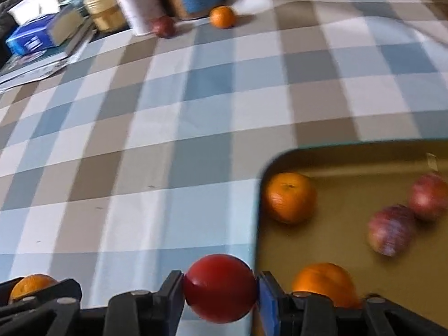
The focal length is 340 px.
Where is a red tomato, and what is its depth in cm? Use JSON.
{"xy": [219, 284], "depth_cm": 13.0}
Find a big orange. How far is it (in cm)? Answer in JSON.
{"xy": [330, 280], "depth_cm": 21.2}
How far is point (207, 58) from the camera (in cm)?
44.6
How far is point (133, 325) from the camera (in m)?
0.075
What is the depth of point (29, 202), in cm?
38.5
